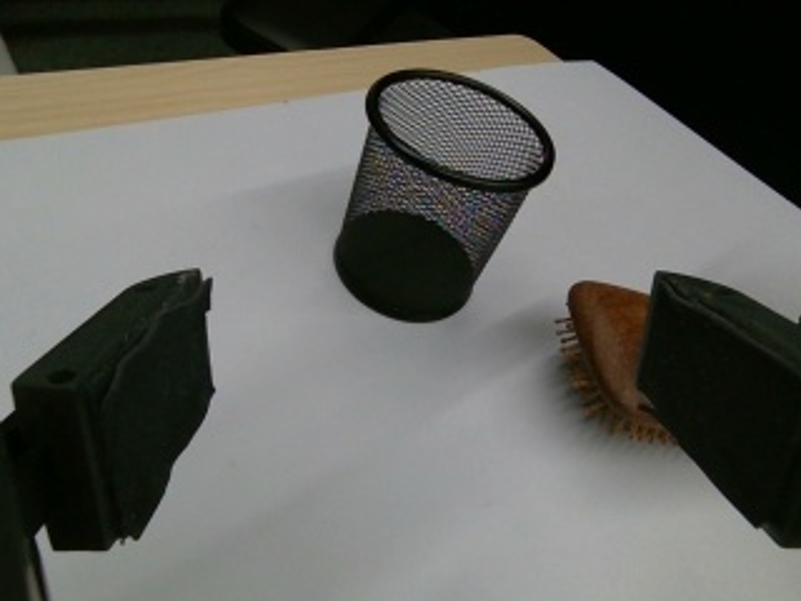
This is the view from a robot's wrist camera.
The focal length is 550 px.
Q: Suppose the image is rotated so its left edge becomes the top edge. Would the wooden hairbrush be below or above the cup?
A: Below
Q: Would pulling the wooden hairbrush to the left bring it closer to the centre of the photo?
A: Yes
Q: A scan reads the image's pixels row by row starting from the bottom. Which does it reach first, the cup or the wooden hairbrush?
A: The wooden hairbrush
Q: If the items were listed from top to bottom as they appear in the image, would the wooden hairbrush come after the cup?
A: Yes
